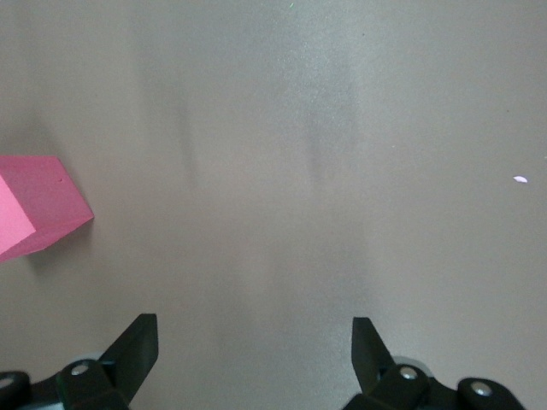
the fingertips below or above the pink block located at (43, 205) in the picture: below
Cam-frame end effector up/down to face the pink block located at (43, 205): up
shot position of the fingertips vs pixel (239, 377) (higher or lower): higher
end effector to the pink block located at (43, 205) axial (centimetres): 8
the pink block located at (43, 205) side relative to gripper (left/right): left
